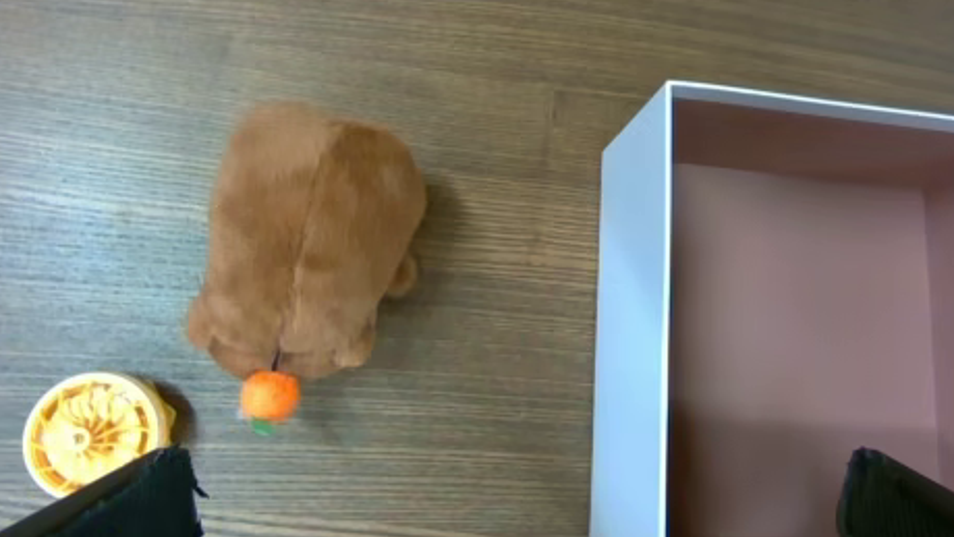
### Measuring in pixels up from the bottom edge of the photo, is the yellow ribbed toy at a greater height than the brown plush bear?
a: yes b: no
b: no

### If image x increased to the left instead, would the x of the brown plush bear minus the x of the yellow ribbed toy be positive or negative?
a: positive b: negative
b: negative

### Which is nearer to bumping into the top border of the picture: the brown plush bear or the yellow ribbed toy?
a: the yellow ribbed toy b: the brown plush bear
b: the brown plush bear

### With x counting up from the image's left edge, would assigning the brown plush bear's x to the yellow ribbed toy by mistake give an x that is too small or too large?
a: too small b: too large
b: too large

